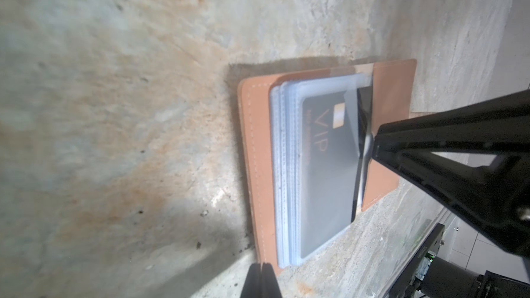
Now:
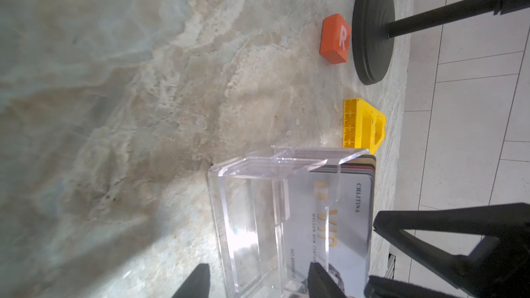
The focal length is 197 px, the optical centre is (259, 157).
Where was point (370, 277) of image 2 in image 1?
moved
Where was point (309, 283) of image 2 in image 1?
moved
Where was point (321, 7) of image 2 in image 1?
out of view
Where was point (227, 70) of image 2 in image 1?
out of view
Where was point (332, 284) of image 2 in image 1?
on the gripper
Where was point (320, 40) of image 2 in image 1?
out of view
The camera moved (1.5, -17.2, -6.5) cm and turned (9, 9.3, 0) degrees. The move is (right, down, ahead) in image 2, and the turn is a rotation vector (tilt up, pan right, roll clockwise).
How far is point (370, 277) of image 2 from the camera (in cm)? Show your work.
Match in image 1: it moved, so can't triangulate
Depth ≈ 14.0 cm
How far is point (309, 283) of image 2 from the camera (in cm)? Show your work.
Match in image 1: it moved, so can't triangulate
Depth ≈ 9.6 cm
